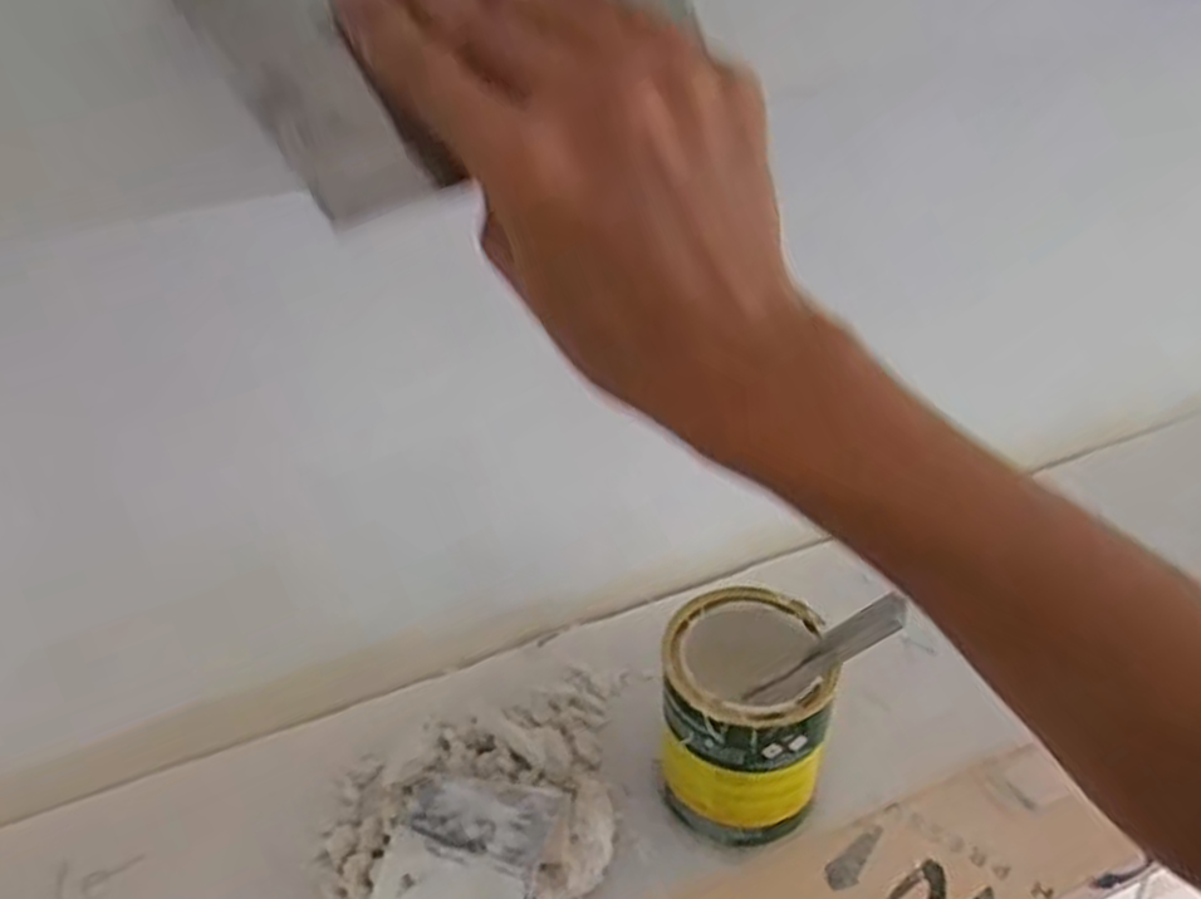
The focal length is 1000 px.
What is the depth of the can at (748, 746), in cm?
63.1
